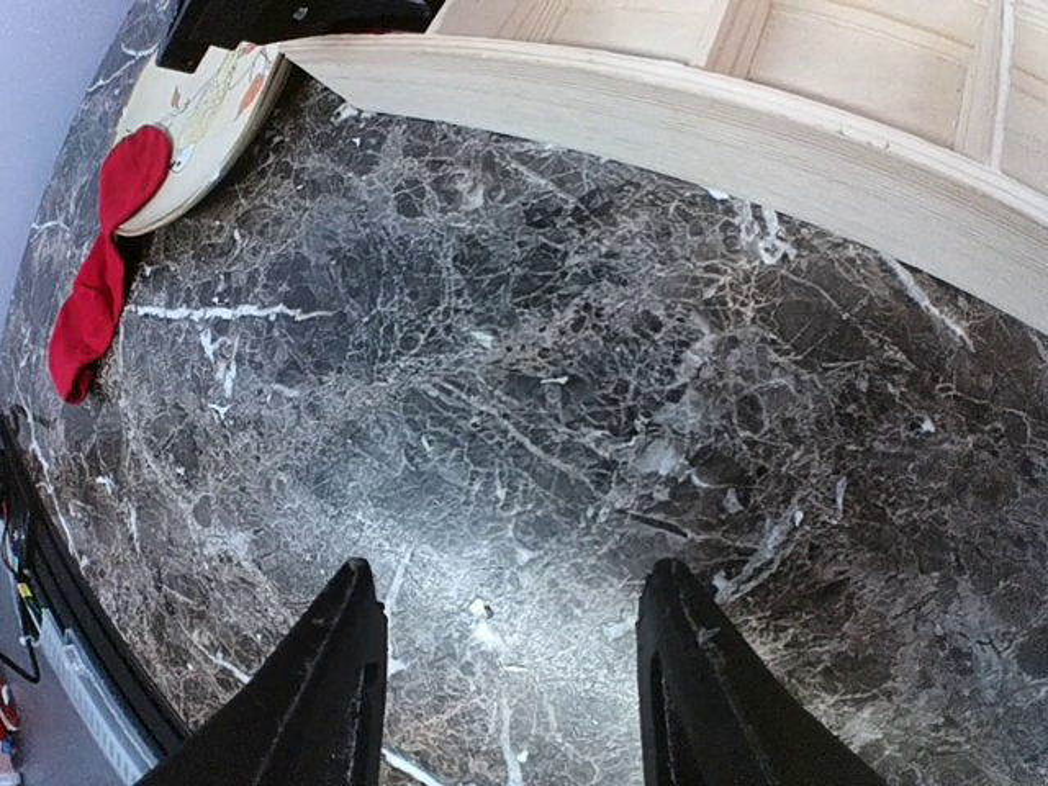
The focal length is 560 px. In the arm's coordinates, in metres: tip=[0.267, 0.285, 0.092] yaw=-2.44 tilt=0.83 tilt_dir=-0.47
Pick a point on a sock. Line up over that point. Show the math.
Sock: at (136, 167)
Going straight down, the gripper lands at: (630, 537)
Gap right in the picture ≈ -0.287 m
Gap up in the picture ≈ 0.199 m
Picture right, in the arm's axes = (cos(yaw), sin(yaw)) = (cos(-2.44), sin(-2.44)) = (-0.764, -0.645)
Picture up, in the arm's axes = (-sin(yaw), cos(yaw)) = (0.645, -0.764)
Move = gap right × picture right + gap up × picture up = -0.287 × (-0.764, -0.645) + 0.199 × (0.645, -0.764) = (0.348, 0.033) m
Target = tip + move = (0.267, 0.285) + (0.348, 0.033) = (0.615, 0.318) m
Length of the move = √(0.348² + 0.033²) = 0.350 m
Lined up before the move (within 0.02 m)? 0.350 ≥ 0.02, so no
